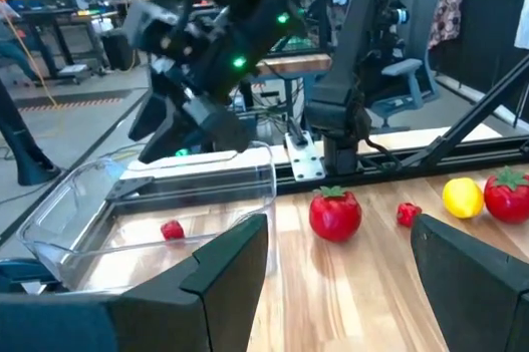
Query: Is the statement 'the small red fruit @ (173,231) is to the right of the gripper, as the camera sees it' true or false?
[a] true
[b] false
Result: b
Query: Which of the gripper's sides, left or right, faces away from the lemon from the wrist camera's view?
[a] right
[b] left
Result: b
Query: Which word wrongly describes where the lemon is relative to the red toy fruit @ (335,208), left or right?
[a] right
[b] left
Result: b
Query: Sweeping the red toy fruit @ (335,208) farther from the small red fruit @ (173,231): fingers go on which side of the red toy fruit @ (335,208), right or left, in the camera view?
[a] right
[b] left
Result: b
